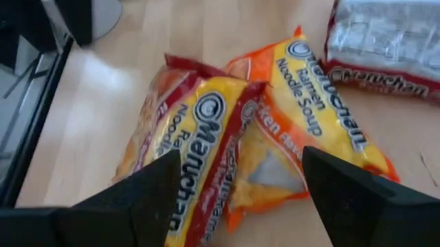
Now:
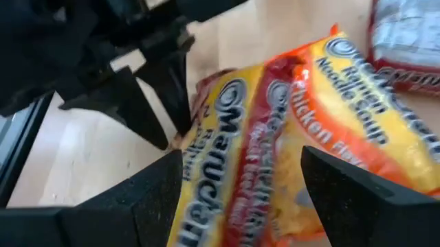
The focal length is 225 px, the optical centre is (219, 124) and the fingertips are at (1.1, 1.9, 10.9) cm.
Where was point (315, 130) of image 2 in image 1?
[268, 123]
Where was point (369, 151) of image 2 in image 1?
[307, 141]
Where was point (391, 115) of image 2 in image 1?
[328, 112]
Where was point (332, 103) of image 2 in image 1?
[284, 99]
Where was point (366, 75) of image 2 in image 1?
[314, 77]
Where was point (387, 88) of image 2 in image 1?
[329, 88]
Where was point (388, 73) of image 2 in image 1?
[339, 71]
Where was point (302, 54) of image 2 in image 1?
[266, 53]
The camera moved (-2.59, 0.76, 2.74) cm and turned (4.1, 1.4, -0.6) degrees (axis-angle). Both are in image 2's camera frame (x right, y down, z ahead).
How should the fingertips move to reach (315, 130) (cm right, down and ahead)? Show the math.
In image 1: (268, 123)
Lens distortion: small
Corrected for the turn = (268, 123) rotated by (-4.1, -1.4, 0.6) degrees = (262, 140)
Shift in x = 262 - 315 = -53 px
Pixels from centre = 262 - 219 = 43 px
Depth = (focal length * move right - pixels from centre * move ahead) / shift = (225 * (-2.59) - 43 * 2.74) / (-53) = (-582.75 - 117.82) / (-53) = -700.57 / (-53) = 13.2 cm
Right of the camera = (x - centre x) * depth / focal length = (315 - 219) * 13.2 / 225 = 5.6 cm
Down from the camera = (y - centre y) * depth / focal length = (130 - 124) * 13.2 / 225 = 0.4 cm
From the fingertips = (right, down, depth) - fingertips = (5.6, 0.4, 13.2) - (1.1, 1.9, 10.9) = (4.5, -1.5, 2.3) cm
Between the fingers? no
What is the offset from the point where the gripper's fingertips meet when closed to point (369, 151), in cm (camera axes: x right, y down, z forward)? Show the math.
In image 1: (307, 141)
Lens distortion: small
Corrected for the turn = (307, 141) rotated by (-4.1, -1.4, 0.6) degrees = (301, 158)
Shift in x = 301 - 369 = -68 px
Pixels from centre = 301 - 219 = 82 px
Depth = (focal length * move right - pixels from centre * move ahead) / shift = (225 * (-2.59) - 82 * 2.74) / (-68) = (-582.75 - 224.68) / (-68) = -807.43 / (-68) = 11.9 cm
Right of the camera ~ 8.1 cm
Down from the camera ~ 1.4 cm
From the fingertips = (right, down, depth) - fingertips = (8.1, 1.4, 11.9) - (1.1, 1.9, 10.9) = (7.0, -0.5, 1.0) cm
Between the fingers? no
